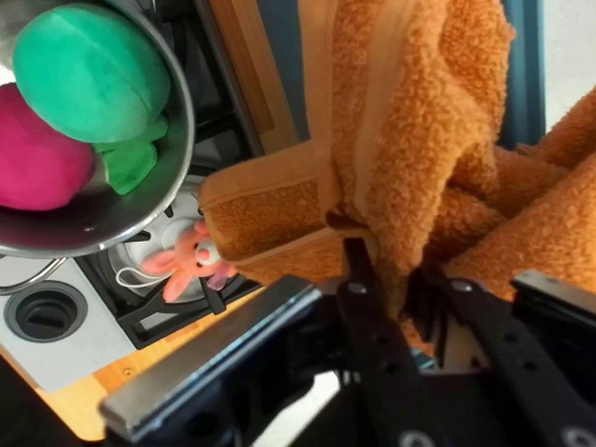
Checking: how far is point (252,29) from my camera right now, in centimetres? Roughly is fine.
29 cm

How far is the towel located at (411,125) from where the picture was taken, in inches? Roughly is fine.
5 in

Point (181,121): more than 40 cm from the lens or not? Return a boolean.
False

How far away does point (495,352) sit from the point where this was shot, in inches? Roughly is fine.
4 in

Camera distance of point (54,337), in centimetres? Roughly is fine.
32 cm

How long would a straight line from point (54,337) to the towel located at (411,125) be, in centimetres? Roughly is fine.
29 cm

